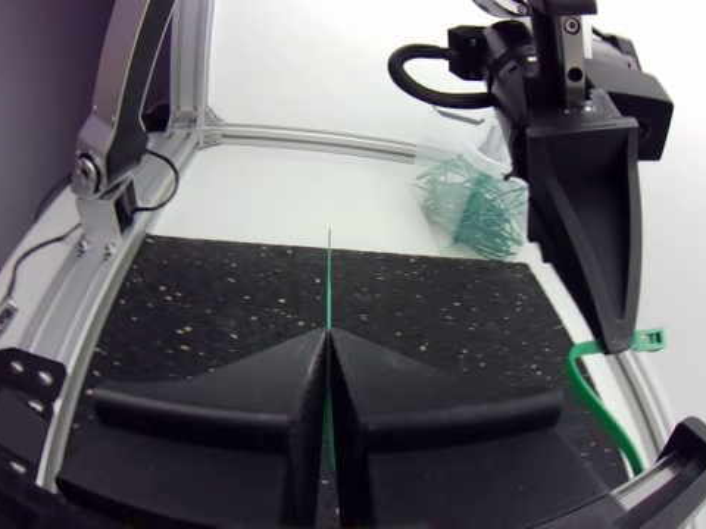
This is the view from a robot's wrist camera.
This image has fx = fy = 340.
Q: How far does the camera sit from the spot at pixel [403, 254] in millimeters? Answer in a sentence.
A: Along the camera's viewing axis, the spot at pixel [403, 254] is 462 mm out.
Q: i need the depth for the spot at pixel [561, 44]
Report lengths in millimeters. Answer in a sentence.
A: From the viewpoint of this photo, the spot at pixel [561, 44] is 79 mm away.
Q: When you look at this photo, can you tell me which of the two, the spot at pixel [390, 329] or the spot at pixel [459, 262], is positioned farther away from the camera that took it? Answer in a sentence.
A: In terms of distance to the camera, between the spot at pixel [390, 329] and the spot at pixel [459, 262] the larger belongs to the spot at pixel [459, 262].
Q: Compared with the spot at pixel [439, 325], is the spot at pixel [305, 134] closer to the camera? Answer yes or no.
A: No.
Q: Let me check the distance from the spot at pixel [561, 44] to the spot at pixel [312, 285]. Report lengths in millimeters. Answer in a sentence.
A: The vector from the spot at pixel [561, 44] to the spot at pixel [312, 285] has a length of 343 mm.
Q: What's the range from the camera to the spot at pixel [312, 285] in millimeters? Answer in a sentence.
A: The depth of the spot at pixel [312, 285] is 385 mm.
